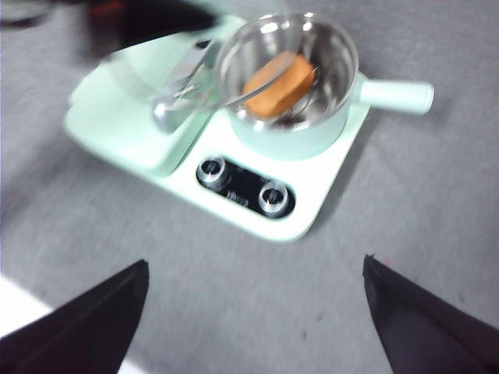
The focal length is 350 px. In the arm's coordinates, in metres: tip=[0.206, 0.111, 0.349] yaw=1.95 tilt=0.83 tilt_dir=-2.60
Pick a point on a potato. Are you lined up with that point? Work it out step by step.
Potato: pixel (279, 84)
Going straight down, the gripper lands at: (302, 330)
Gap right in the image ~ -0.006 m
Gap up in the image ~ 0.235 m
Image right, in the arm's axes = (cos(yaw), sin(yaw)) = (cos(1.95), sin(1.95)) = (-0.370, 0.929)
Image up, in the arm's axes = (-sin(yaw), cos(yaw)) = (-0.929, -0.370)
Move = gap right * image right + gap up * image up = -0.006 * (-0.370, 0.929) + 0.235 * (-0.929, -0.370) = (-0.216, -0.093) m
Goal = tip + move = (0.206, 0.111) + (-0.216, -0.093) = (-0.010, 0.018) m
Length of the move = sqrt((-0.216)**2 + (-0.093)**2) = 0.235 m
Lined up (within 0.02 m)? 0.235 >= 0.02, so no
